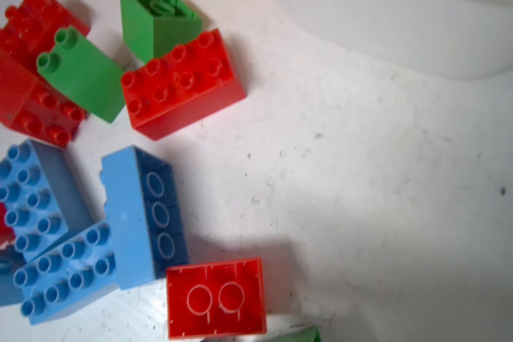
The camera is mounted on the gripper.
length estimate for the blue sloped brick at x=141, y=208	6 cm
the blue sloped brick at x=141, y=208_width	4 cm
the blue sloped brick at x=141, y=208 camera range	13 cm
